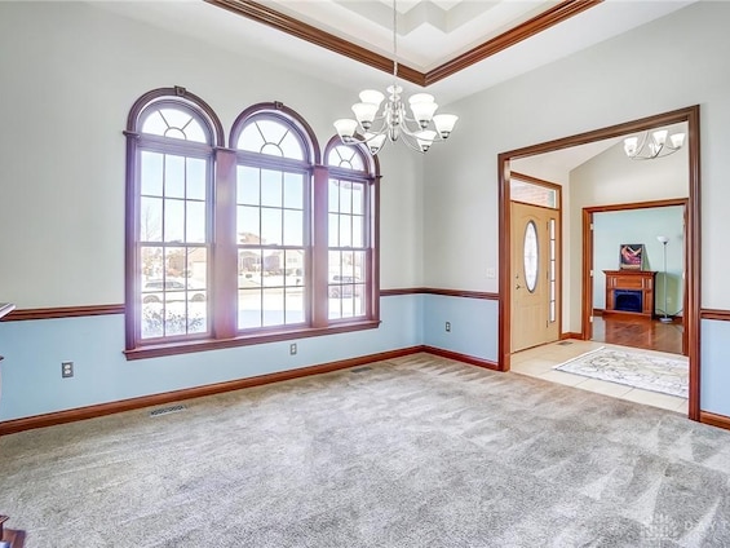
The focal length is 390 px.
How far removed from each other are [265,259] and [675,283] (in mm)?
9663

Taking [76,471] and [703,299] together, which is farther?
[703,299]

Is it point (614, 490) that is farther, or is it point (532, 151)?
point (532, 151)

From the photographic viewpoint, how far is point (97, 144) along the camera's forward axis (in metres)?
3.31

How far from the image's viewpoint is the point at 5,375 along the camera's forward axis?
3.01 m

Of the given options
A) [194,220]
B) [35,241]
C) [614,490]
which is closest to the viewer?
[614,490]

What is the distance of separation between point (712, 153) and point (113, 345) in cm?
525

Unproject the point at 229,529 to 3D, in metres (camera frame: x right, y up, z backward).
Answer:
(-0.67, -1.26, -1.93)

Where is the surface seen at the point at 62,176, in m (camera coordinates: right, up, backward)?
(-2.44, 0.79, -3.18)

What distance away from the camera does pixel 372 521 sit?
199cm

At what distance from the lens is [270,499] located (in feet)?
7.13

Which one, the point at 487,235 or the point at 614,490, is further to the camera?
the point at 487,235

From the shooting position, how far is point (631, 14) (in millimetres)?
3312

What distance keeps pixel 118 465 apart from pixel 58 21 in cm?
342

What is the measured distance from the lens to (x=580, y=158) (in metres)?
6.35

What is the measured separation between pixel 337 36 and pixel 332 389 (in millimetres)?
3551

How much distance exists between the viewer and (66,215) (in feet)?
10.5

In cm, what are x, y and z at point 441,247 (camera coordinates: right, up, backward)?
(106, 37, -539)

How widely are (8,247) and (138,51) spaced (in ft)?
6.45

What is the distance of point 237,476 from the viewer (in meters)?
2.41

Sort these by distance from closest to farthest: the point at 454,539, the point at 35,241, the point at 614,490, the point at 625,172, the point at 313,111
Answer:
the point at 454,539 → the point at 614,490 → the point at 35,241 → the point at 313,111 → the point at 625,172

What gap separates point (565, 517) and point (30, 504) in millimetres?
2844

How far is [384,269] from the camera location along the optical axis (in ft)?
17.2
